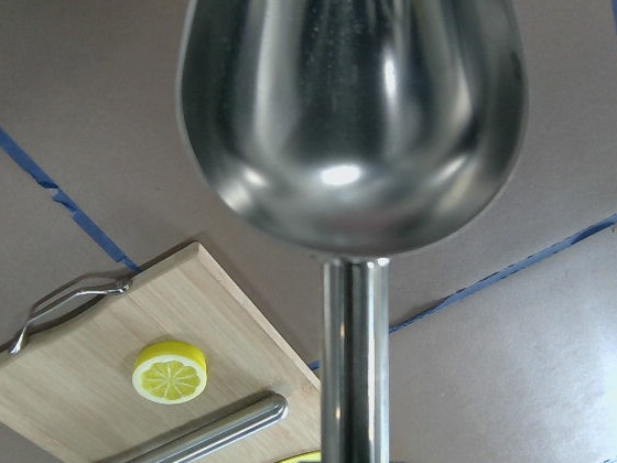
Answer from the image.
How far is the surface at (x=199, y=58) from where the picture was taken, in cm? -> 13.4 centimetres
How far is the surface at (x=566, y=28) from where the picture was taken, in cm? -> 34.2 centimetres
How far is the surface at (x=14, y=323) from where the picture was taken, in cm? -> 40.9 centimetres
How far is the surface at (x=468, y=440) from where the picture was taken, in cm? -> 59.5 centimetres
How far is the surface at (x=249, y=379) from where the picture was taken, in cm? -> 46.1 centimetres
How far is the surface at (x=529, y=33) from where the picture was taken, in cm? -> 34.1 centimetres
